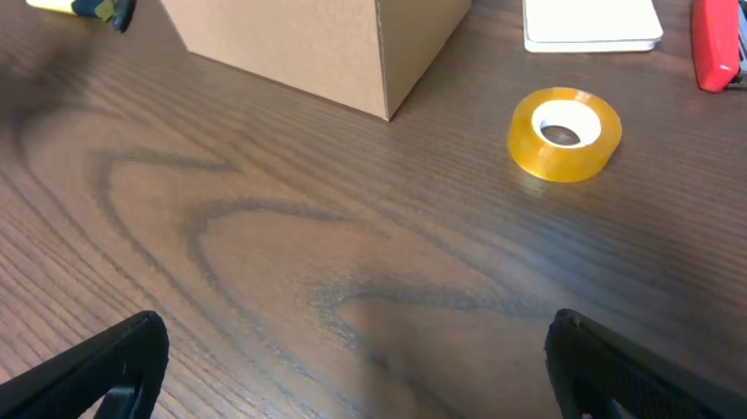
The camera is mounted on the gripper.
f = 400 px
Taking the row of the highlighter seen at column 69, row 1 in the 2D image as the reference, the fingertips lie below it.
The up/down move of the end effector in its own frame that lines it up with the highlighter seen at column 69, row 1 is 8.5 centimeters up.
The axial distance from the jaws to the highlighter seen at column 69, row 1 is 34.5 centimeters.
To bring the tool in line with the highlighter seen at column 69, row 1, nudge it left.
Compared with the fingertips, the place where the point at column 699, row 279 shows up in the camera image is higher.
